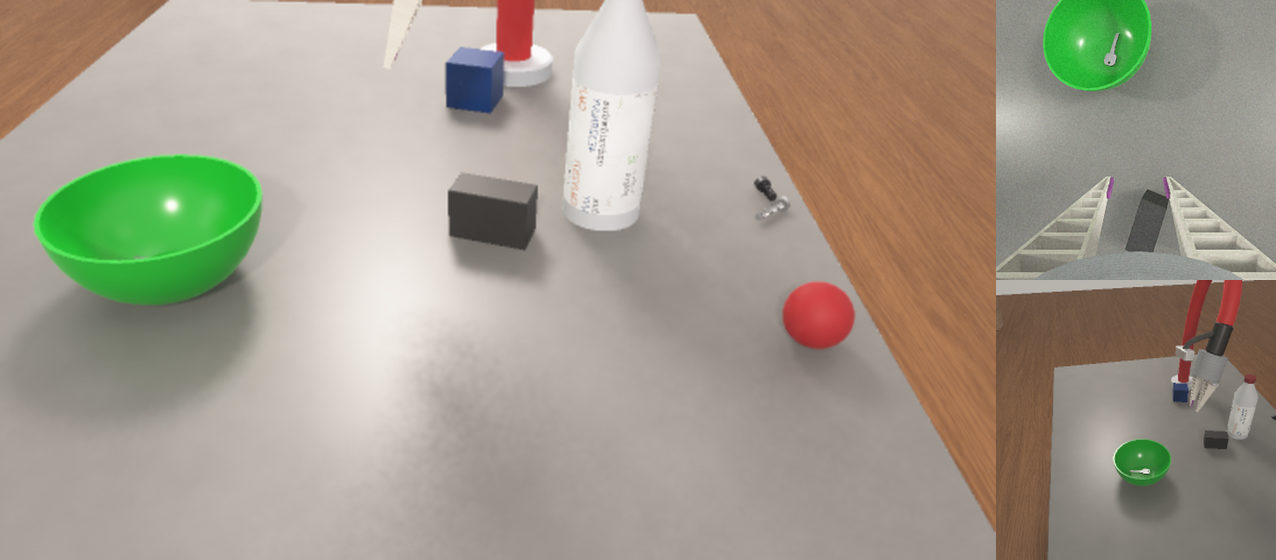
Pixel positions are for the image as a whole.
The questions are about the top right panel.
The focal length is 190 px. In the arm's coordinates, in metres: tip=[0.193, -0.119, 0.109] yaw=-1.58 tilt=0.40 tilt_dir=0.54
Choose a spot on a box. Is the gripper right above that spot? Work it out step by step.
Box: pixel (1147, 222)
Where the gripper would land: (1159, 159)
Gap right in the picture ≈ -0.009 m
Gap up in the picture ≈ -0.068 m
Picture right, in the arm's axes = (cos(yaw), sin(yaw)) = (cos(-1.58), sin(-1.58)) = (-0.009, -1.000)
Picture up, in the arm's axes = (-sin(yaw), cos(yaw)) = (1.000, -0.009)
Move = gap right · picture right + gap up · picture up = -0.009 · (-0.009, -1.000) + (-0.068) · (1.000, -0.009) = (-0.068, 0.010) m
Goal = tip + move = (0.193, -0.119) + (-0.068, 0.010) = (0.125, -0.109) m
Distance to move = √((-0.068)² + 0.010²) = 0.069 m
Lined up (within 0.02 m)? 0.069 ≥ 0.02, so no
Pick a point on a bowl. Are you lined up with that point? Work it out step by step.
Bowl: pixel (1094, 33)
Where the gripper would land: (1159, 159)
Gap right in the picture ≈ -0.098 m
Gap up in the picture ≈ 0.192 m
Picture right, in the arm's axes = (cos(yaw), sin(yaw)) = (cos(-1.58), sin(-1.58)) = (-0.009, -1.000)
Picture up, in the arm's axes = (-sin(yaw), cos(yaw)) = (1.000, -0.009)
Move = gap right · picture right + gap up · picture up = -0.098 · (-0.009, -1.000) + 0.192 · (1.000, -0.009) = (0.193, 0.096) m
Goal = tip + move = (0.193, -0.119) + (0.193, 0.096) = (0.386, -0.023) m
Distance to move = √(0.193² + 0.096²) = 0.216 m
Lined up (within 0.02 m)? 0.216 ≥ 0.02, so no
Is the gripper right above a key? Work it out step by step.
Key: pixel (1112, 55)
Where the gripper would land: (1159, 159)
Gap right in the picture ≈ -0.068 m
Gap up in the picture ≈ 0.153 m
Picture right, in the arm's axes = (cos(yaw), sin(yaw)) = (cos(-1.58), sin(-1.58)) = (-0.009, -1.000)
Picture up, in the arm's axes = (-sin(yaw), cos(yaw)) = (1.000, -0.009)
Move = gap right · picture right + gap up · picture up = -0.068 · (-0.009, -1.000) + 0.153 · (1.000, -0.009) = (0.154, 0.067) m
Goal = tip + move = (0.193, -0.119) + (0.154, 0.067) = (0.347, -0.052) m
Distance to move = √(0.154² + 0.067²) = 0.168 m
Lined up (within 0.02 m)? 0.168 ≥ 0.02, so no
